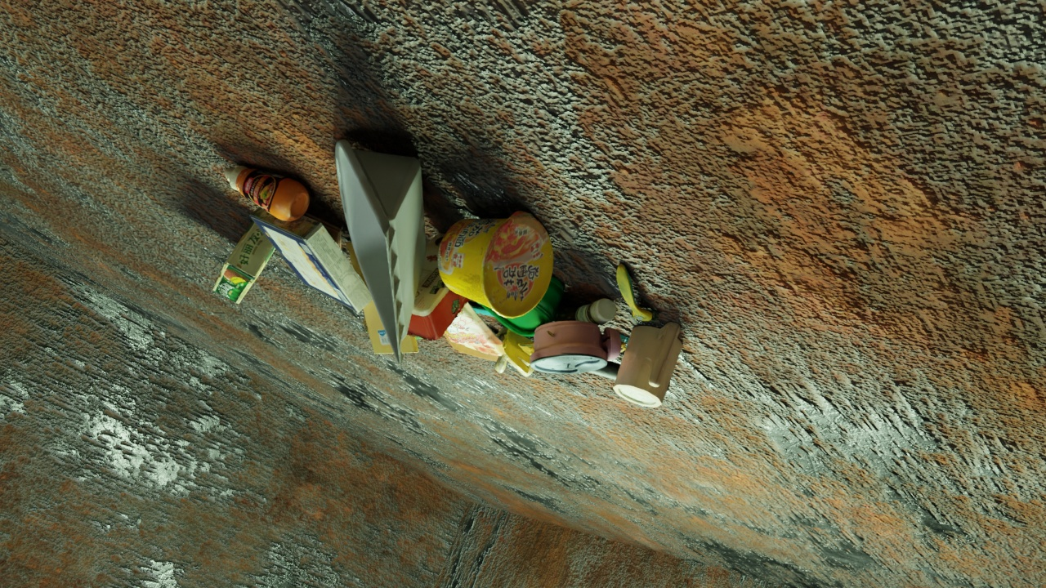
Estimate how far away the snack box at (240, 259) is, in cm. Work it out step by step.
Edge pixels: (264, 233), (223, 296)
Actual size ~ 14.8 cm
Size in the image = sqrt((264 - 223)**2 + (296 - 233)**2) = 75 px
Focal length ~ 750 px
Depth = focal length * actual size / size in the image = 750 * 14.8 / 75 = 148.0 cm
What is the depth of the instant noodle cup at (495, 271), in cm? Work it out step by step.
Edge pixels: (437, 264), (553, 264)
Actual size ~ 16.0 cm
Size in the image = 553 - 437 = 116 px
Depth = focal length * actual size / size in the image = 750 * 16.0 / 116 = 103.4 cm
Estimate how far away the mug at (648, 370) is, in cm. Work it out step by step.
Edge pixels: (668, 322), (639, 406)
Actual size ~ 13.7 cm
Size in the image = sqrt((668 - 639)**2 + (406 - 322)**2) = 89 px
Depth = focal length * actual size / size in the image = 750 * 13.7 / 89 = 115.4 cm
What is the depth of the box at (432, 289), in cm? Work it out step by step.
Edge pixels: (440, 238), (417, 336)
Actual size ~ 15.0 cm
Size in the image = sqrt((440 - 417)**2 + (336 - 238)**2) = 101 px
Depth = focal length * actual size / size in the image = 750 * 15.0 / 101 = 111.4 cm
